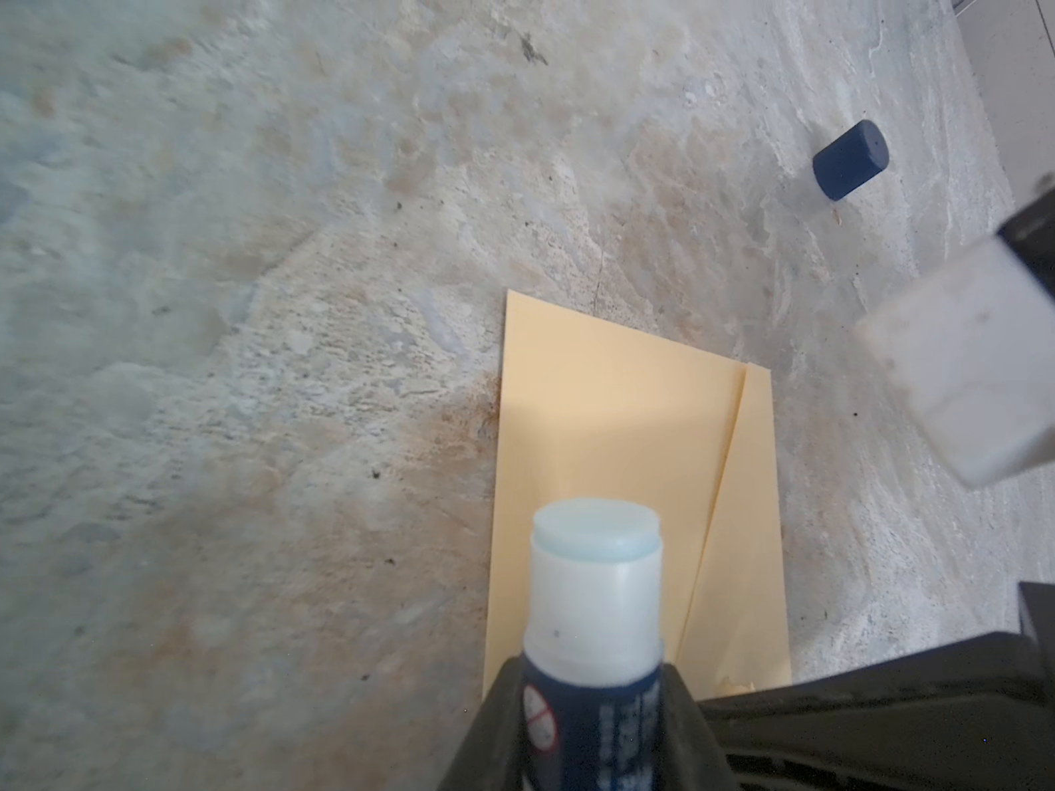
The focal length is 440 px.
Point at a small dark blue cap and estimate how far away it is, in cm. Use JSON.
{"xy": [851, 159], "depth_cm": 22.1}
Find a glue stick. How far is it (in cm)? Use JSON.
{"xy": [590, 643], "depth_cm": 7.3}
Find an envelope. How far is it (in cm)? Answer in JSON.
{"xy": [634, 417], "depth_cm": 14.0}
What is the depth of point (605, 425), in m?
0.134
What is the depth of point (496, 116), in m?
0.137
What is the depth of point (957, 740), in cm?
7.6
